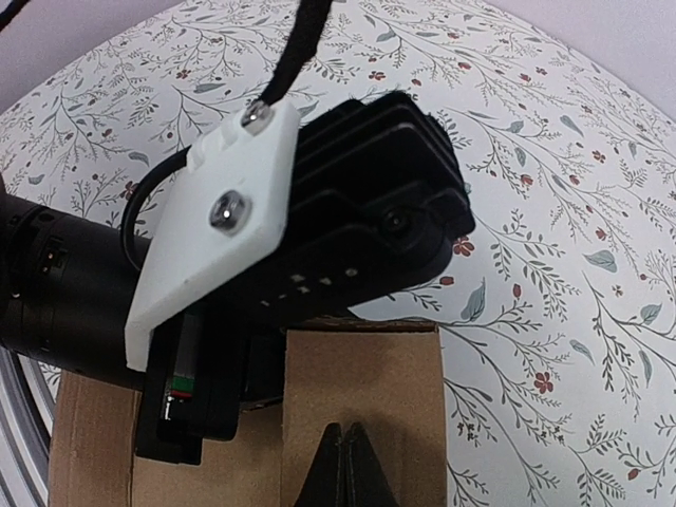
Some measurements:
Query: Compare the depth of the point at (90, 270) and the point at (139, 121). Which is farther?
Result: The point at (139, 121)
Query: What's the depth of the point at (503, 236) in this frame (cm)?
Result: 23.6 centimetres
Query: Camera-to-point at (349, 71) range (cm)?
Result: 32.9 centimetres
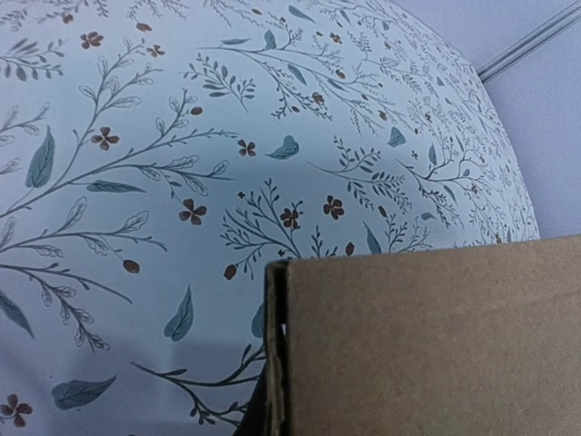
Query: Compare the depth of the point at (379, 187) and the point at (438, 336). Which is farther?
Result: The point at (379, 187)
Query: What's the depth of the point at (462, 229) in this frame (cm)?
Result: 28.8 centimetres
Query: Camera-to-point at (98, 280) range (cm)?
Result: 11.9 centimetres
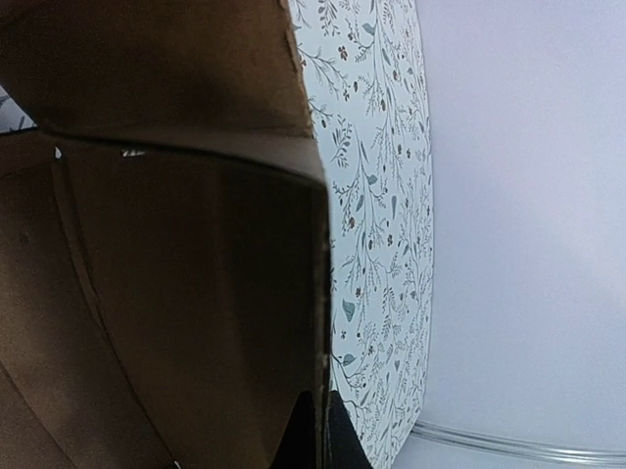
Query: Compare the depth of the point at (35, 231) and the point at (601, 294). Which is farther?
Result: The point at (601, 294)
Query: What's the depth of the point at (478, 87) in this frame (cm)?
Result: 50.7 centimetres
Query: Camera-to-point at (124, 319) range (cm)?
Result: 13.9 centimetres
